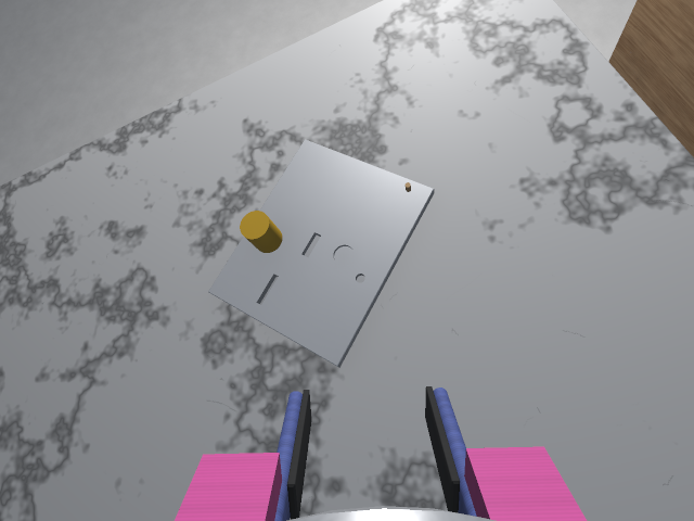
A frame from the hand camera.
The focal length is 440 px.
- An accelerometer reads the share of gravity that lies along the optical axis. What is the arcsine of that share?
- around 67°
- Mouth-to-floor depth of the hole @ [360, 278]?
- around 0.5 cm
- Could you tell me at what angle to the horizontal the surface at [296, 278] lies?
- around 0°
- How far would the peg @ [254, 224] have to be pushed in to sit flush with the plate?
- around 3.0 cm
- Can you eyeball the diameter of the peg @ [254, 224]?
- around 2.4 cm
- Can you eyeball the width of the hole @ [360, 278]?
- around 0.7 cm
